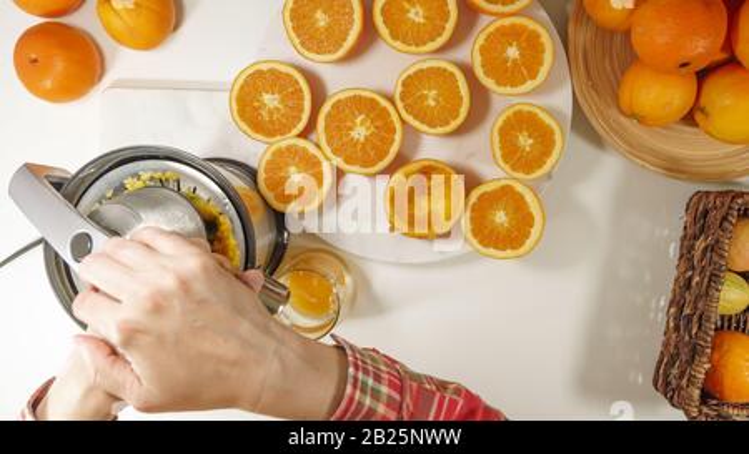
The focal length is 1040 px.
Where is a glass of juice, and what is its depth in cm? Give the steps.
Pixel: (315, 291)
Edges: (312, 338), (318, 250)
Span in the image = √((318 − 312)² + (338 − 250)²) = 88 px
Actual span ≈ 8.4 cm
Distance from the camera = focal length × actual span ÷ span in the image = 1040 × 8.4 ÷ 88 = 99.3 cm
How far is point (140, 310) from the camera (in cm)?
63.8
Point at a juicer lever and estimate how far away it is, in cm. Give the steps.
Pixel: (55, 213)
Edges: (19, 168), (87, 255)
Span in the image = √((87 − 19)² + (255 − 168)²) = 110 px
Actual span ≈ 7.5 cm
Distance from the camera = focal length × actual span ÷ span in the image = 1040 × 7.5 ÷ 110 = 70.9 cm
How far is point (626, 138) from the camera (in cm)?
96.5
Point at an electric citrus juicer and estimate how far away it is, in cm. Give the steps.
Pixel: (150, 203)
Edges: (14, 200), (283, 223)
Span in the image = √((283 − 14)² + (223 − 200)²) = 270 px
Actual span ≈ 21.0 cm
Distance from the camera = focal length × actual span ÷ span in the image = 1040 × 21.0 ÷ 270 = 80.9 cm
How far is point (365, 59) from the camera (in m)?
0.984
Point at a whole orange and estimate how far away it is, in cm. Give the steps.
Pixel: (57, 62)
Edges: (15, 45), (100, 77)
Span in the image = √((100 − 15)² + (77 − 45)²) = 91 px
Actual span ≈ 8.5 cm
Distance from the camera = focal length × actual span ÷ span in the image = 1040 × 8.5 ÷ 91 = 97.1 cm
